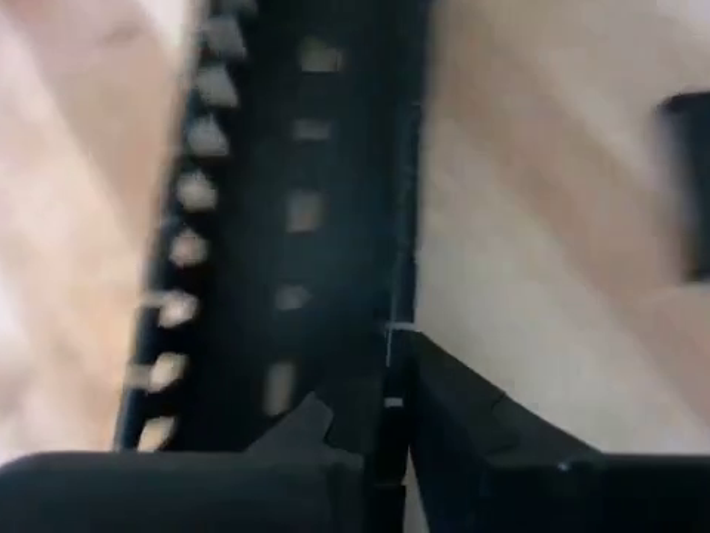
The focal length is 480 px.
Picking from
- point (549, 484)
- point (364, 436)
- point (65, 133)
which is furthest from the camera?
point (65, 133)

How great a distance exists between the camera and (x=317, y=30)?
0.15 m

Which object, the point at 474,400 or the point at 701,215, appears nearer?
the point at 474,400

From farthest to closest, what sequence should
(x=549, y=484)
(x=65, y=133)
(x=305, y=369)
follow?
1. (x=65, y=133)
2. (x=305, y=369)
3. (x=549, y=484)

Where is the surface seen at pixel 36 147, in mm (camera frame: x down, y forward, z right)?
(-43, 170, -115)

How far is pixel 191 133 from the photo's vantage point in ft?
0.45

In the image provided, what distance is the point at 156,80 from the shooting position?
16.7 cm

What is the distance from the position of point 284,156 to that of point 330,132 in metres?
0.01

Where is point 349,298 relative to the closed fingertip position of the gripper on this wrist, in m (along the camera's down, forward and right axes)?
(-0.012, 0.016, -0.011)

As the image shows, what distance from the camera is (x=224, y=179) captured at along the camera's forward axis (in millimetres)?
138

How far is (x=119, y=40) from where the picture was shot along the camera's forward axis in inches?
6.83

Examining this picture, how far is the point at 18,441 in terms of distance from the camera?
0.15 m

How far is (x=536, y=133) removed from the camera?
141mm

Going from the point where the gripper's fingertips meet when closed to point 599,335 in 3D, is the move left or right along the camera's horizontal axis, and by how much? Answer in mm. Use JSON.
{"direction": "right", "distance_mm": 56}

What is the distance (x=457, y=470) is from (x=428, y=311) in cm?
7.4

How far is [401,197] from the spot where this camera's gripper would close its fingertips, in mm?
43

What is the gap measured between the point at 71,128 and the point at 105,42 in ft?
0.11

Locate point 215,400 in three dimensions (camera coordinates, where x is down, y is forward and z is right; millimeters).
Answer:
(34, 121, -35)

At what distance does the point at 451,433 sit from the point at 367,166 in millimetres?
87

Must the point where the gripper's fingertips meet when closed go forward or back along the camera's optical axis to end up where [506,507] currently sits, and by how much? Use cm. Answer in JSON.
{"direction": "back", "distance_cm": 6.1}

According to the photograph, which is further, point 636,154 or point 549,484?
point 636,154

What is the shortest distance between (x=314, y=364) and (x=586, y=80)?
0.376ft

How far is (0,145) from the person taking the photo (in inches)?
6.83

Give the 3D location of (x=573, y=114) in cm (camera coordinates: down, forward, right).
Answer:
(-4.4, 14.1, 6.4)

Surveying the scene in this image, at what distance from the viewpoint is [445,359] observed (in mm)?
88

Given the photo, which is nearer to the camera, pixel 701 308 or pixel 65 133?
pixel 701 308
